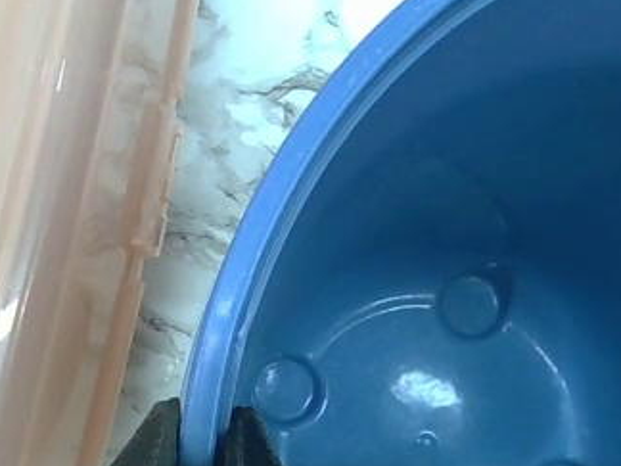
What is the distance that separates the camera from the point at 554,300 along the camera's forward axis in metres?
0.269

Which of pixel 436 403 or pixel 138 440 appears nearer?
pixel 138 440

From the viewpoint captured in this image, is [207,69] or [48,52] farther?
[207,69]

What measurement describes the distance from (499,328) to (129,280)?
0.550ft

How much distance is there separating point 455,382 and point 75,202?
0.488ft

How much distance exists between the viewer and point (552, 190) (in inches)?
9.71

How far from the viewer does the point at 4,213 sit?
9.89 inches

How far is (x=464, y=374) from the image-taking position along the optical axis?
263 mm

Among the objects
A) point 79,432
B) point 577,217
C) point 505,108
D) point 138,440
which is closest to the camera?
point 138,440

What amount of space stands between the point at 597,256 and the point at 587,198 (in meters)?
0.023

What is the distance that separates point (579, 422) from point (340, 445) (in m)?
0.084

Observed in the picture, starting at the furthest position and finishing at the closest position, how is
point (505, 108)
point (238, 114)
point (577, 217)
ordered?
1. point (238, 114)
2. point (577, 217)
3. point (505, 108)

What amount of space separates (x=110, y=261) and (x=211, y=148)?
0.582 feet

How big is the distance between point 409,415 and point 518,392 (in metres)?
0.040

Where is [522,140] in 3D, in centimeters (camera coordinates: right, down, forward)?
(6.0, -2.6, 22.7)

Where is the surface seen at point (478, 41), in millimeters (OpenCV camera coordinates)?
(35, -40, 169)

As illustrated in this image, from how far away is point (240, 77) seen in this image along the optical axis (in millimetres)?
500

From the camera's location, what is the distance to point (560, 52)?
192 mm

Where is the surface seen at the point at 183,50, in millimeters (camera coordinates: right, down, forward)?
(-63, -88, 377)

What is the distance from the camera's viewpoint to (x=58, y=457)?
295 mm

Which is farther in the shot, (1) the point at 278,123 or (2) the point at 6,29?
(1) the point at 278,123

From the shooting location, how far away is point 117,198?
32.0 centimetres

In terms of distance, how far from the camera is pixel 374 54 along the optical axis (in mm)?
137
